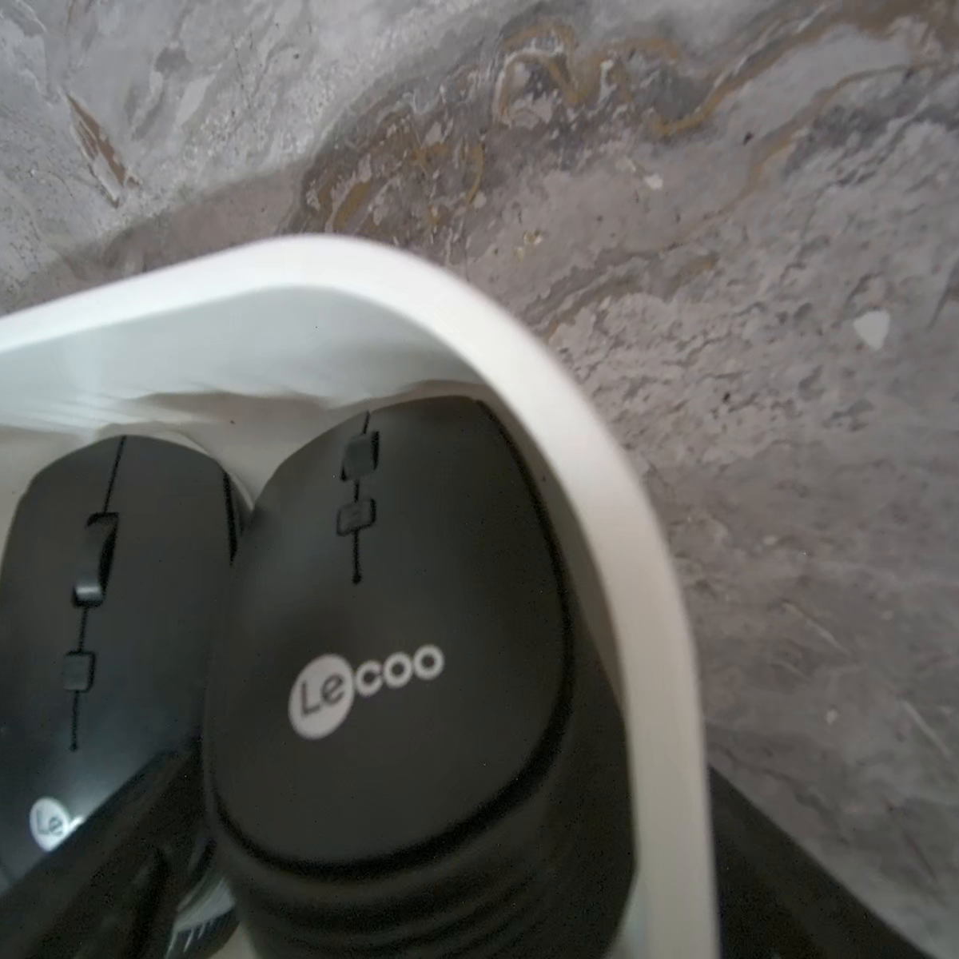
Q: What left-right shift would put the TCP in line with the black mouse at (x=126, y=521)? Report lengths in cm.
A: That's 6.7 centimeters to the left.
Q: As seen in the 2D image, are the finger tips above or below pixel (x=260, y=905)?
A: The finger tips appear above pixel (x=260, y=905) in the 2D image.
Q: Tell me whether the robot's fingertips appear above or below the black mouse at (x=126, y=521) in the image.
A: In the image, the robot's fingertips are below the black mouse at (x=126, y=521).
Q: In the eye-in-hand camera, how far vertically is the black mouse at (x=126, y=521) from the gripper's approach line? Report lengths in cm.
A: Roughly 2.6 centimeters up.
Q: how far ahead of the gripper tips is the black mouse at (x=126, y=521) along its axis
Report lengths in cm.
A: Estimated 3.8 centimeters.
